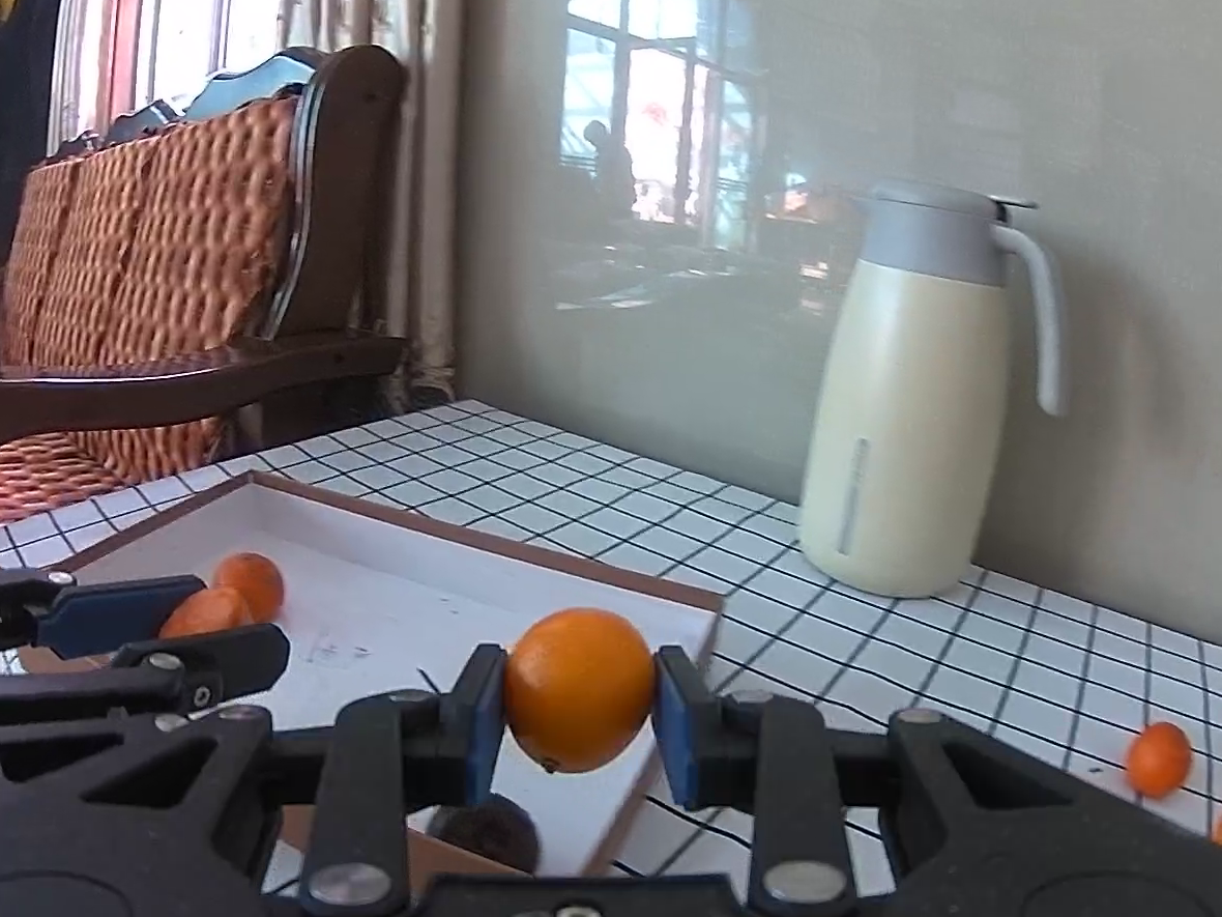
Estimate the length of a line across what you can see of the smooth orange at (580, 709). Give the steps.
Physical span ~ 3.0 cm
Endpoints: (580, 607), (580, 771)
Apparent span = 771 - 607 = 164 px
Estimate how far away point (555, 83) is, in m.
0.75
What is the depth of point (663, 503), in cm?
63.6
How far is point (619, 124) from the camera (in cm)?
71.2
